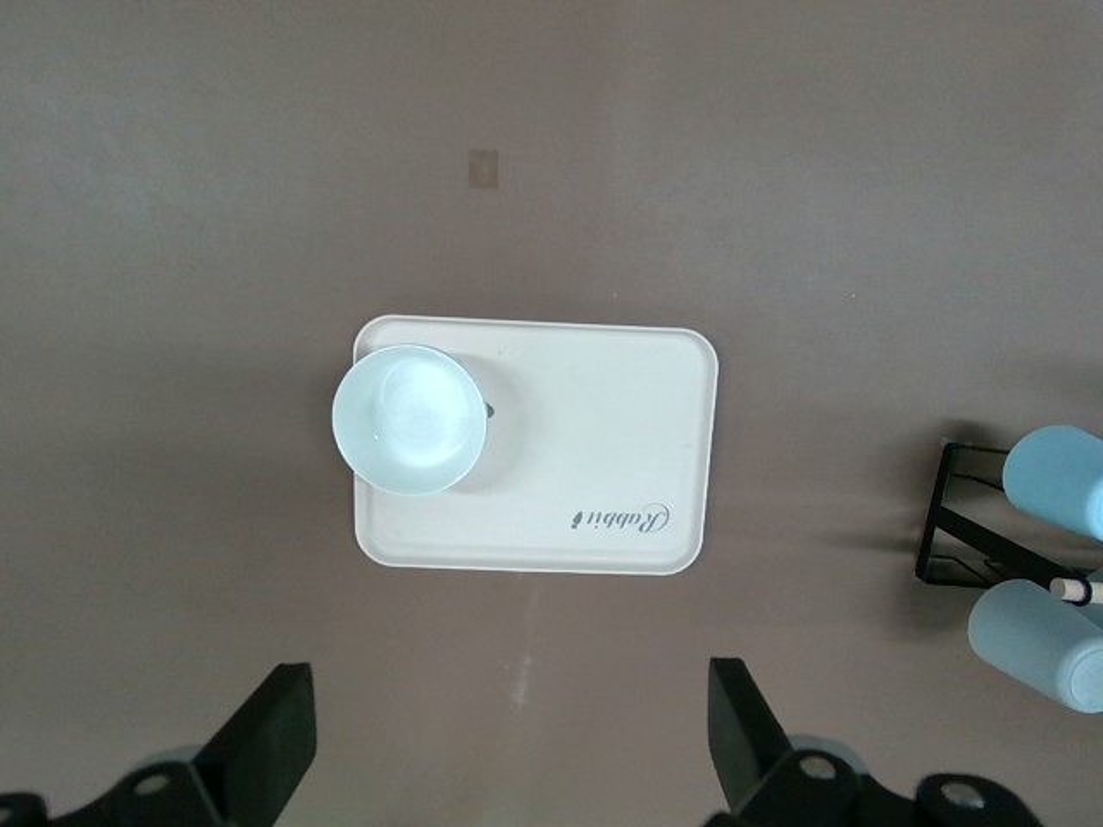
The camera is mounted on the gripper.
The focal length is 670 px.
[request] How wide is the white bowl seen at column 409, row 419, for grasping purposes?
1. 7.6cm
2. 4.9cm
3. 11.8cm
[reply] 3
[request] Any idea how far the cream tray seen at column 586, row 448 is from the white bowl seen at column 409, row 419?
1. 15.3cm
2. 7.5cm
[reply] 1
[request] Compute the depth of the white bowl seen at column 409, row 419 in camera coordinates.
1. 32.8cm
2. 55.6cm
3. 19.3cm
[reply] 2
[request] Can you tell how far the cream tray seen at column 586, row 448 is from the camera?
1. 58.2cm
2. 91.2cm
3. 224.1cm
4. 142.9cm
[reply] 1
